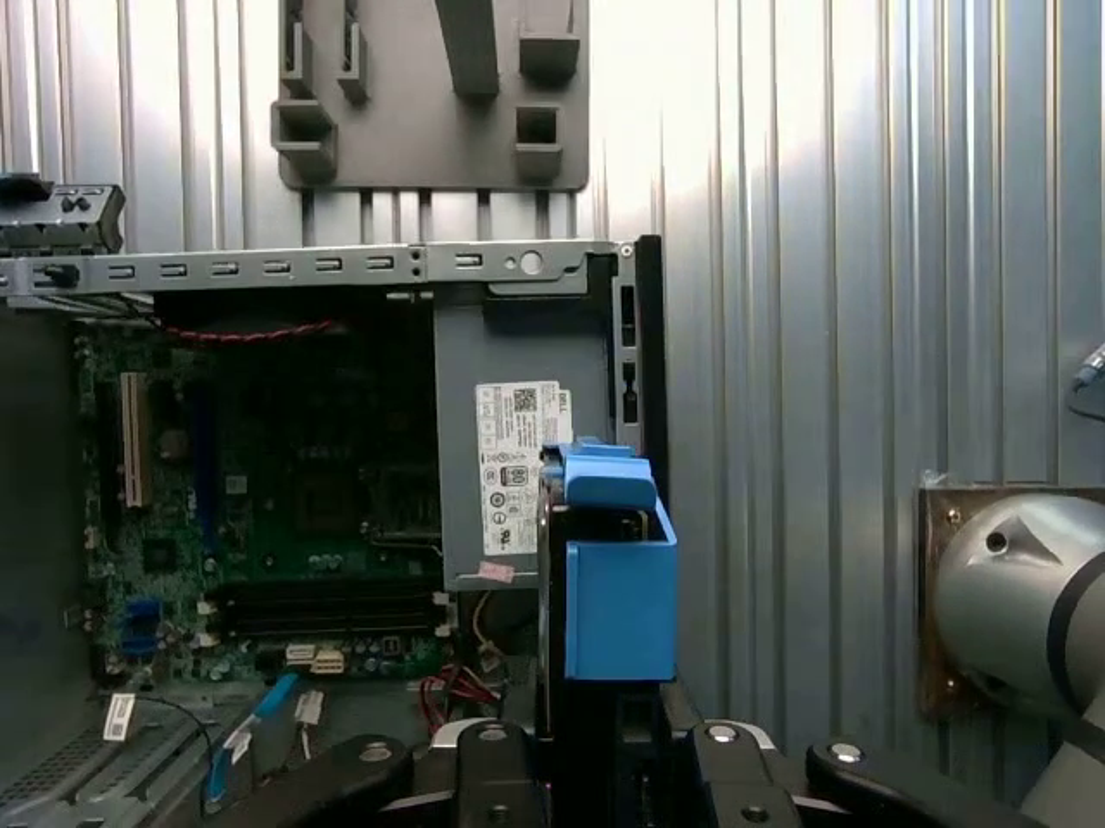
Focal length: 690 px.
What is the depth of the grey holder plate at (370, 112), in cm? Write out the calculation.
Real span ~ 20.4 cm
Edge pixels: (280, 94), (587, 94)
Span in the image = 587 - 280 = 307 px
Distance from the camera = focal length * real span / span in the image = 690 * 20.4 / 307 = 45.9 cm
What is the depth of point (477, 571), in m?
0.31
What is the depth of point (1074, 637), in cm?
37.4
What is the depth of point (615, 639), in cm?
11.8
